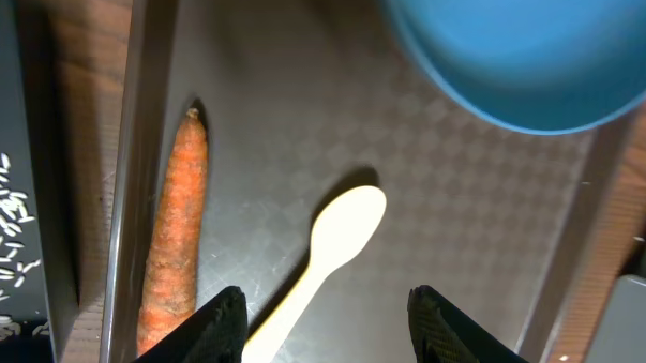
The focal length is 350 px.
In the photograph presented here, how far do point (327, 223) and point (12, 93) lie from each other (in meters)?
0.16

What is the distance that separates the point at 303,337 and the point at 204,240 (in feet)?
0.29

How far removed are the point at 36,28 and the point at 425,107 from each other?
0.19m

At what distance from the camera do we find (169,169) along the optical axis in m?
0.16

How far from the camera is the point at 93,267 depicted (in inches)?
6.96

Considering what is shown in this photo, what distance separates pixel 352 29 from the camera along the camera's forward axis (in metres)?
0.18

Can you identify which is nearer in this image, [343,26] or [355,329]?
[343,26]

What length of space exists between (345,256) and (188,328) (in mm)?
141

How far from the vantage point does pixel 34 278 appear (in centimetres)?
17.0

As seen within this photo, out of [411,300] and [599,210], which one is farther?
[599,210]

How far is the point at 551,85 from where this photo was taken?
0.20 meters

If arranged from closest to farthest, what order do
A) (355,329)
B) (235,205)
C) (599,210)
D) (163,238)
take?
(163,238)
(235,205)
(355,329)
(599,210)

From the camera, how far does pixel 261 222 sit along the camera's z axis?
192 mm

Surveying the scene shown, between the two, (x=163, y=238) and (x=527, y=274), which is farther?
(x=527, y=274)

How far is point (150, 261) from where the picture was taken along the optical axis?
0.16m

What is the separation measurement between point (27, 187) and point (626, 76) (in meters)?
0.31

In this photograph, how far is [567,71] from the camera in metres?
0.20

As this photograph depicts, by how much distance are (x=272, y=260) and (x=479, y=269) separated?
14.5 centimetres

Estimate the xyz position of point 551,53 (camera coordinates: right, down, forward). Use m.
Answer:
(0.136, -0.077, 0.205)

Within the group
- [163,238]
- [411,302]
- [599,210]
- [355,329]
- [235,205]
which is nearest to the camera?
[411,302]

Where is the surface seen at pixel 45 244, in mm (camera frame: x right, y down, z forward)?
(-110, 25, 137)

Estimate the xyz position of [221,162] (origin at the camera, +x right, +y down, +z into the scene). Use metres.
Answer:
(-0.052, -0.010, 0.180)

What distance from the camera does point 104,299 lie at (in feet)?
0.60
